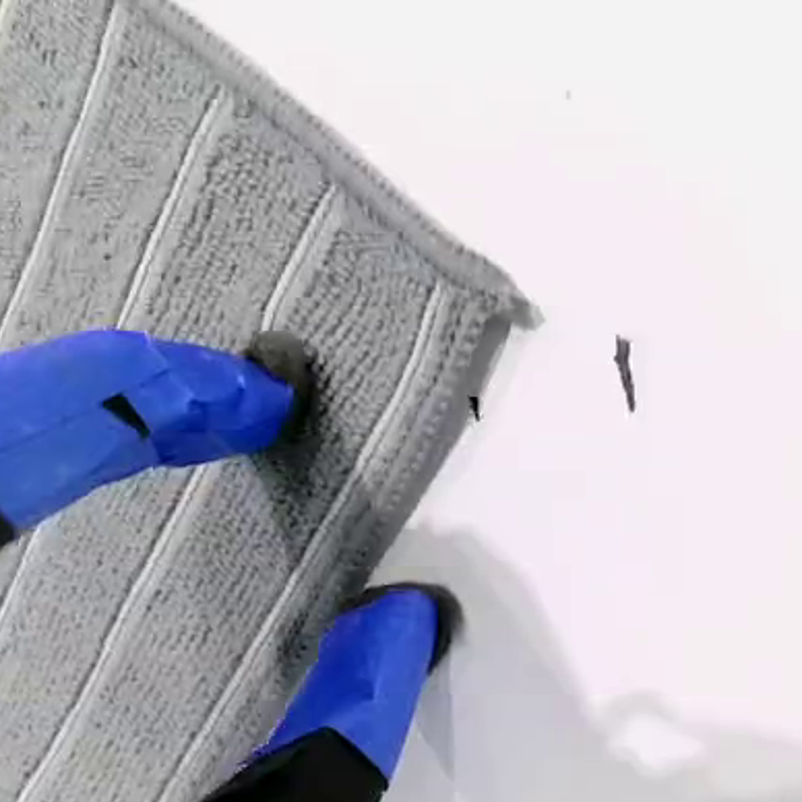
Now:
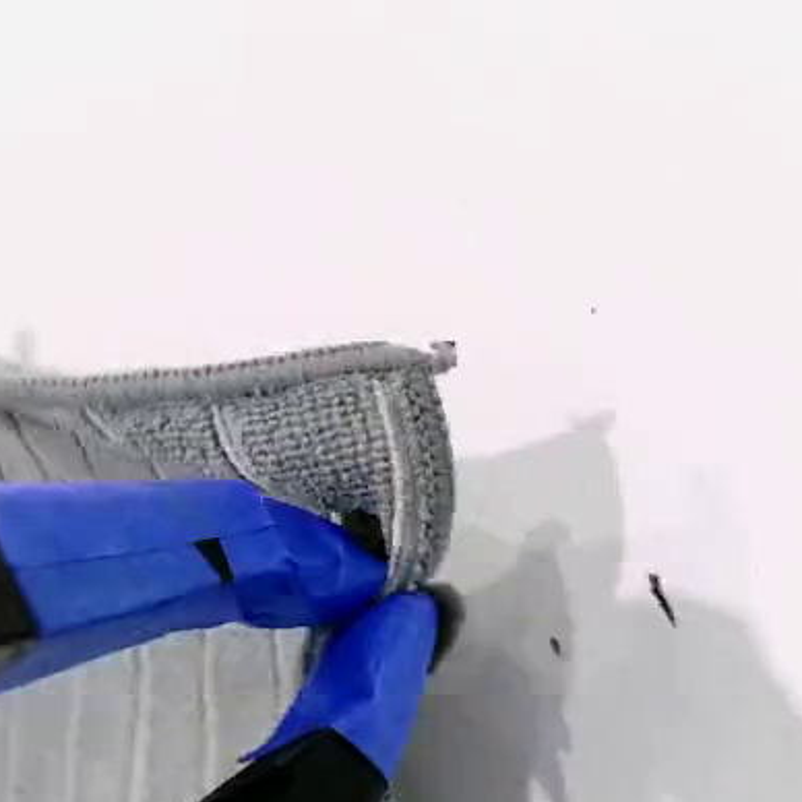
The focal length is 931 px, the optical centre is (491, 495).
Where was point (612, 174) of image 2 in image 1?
out of view
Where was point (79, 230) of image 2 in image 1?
out of view
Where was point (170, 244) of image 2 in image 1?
out of view
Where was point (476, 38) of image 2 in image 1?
out of view
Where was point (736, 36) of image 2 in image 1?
out of view
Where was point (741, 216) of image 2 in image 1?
out of view
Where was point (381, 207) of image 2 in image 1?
out of view
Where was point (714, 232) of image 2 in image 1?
out of view
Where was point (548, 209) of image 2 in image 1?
out of view
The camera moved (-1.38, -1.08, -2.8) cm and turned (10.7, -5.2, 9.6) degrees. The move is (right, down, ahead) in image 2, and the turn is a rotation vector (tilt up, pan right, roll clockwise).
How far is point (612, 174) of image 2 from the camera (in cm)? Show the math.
In image 1: out of view, so can't triangulate
Estimated depth ≈ 18.3 cm
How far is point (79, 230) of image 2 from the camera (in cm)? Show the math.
In image 1: out of view, so can't triangulate
Estimated depth ≈ 22.9 cm
